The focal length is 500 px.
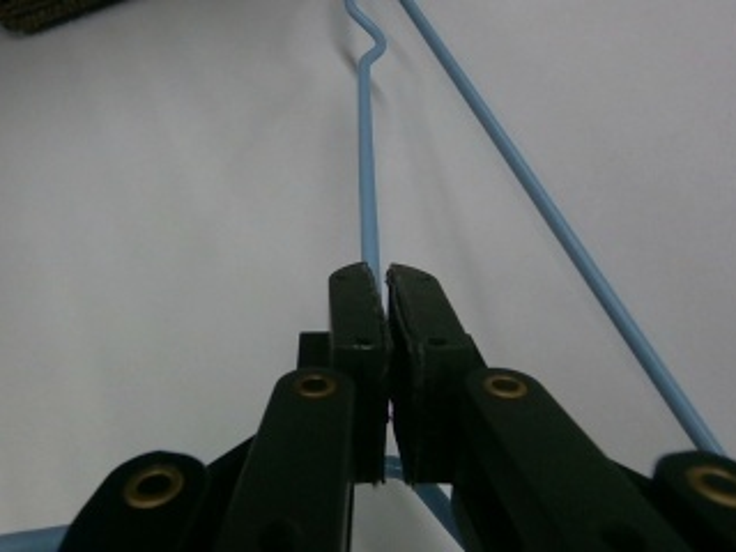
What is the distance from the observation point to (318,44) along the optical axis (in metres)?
0.219

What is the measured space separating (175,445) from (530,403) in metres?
0.122

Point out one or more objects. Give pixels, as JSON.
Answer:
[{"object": "hanger", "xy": [369, 173]}]

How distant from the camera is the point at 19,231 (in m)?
0.188

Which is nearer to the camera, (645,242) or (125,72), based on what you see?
(645,242)

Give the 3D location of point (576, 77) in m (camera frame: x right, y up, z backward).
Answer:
(0.082, 0.079, -0.202)

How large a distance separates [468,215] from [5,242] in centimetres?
17.7

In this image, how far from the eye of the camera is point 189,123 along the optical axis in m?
0.205

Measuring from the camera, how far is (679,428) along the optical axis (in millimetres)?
147

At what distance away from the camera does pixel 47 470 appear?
15.0 cm

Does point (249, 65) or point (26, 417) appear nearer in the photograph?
point (26, 417)

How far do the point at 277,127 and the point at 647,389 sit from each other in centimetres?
15.9

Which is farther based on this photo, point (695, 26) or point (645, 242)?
point (695, 26)

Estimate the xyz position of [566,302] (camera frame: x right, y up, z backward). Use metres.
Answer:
(0.063, -0.008, -0.164)

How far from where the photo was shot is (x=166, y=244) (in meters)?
0.181

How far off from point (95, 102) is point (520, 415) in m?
0.225

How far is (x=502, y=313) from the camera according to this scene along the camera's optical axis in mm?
164

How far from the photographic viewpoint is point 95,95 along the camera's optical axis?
0.215 metres
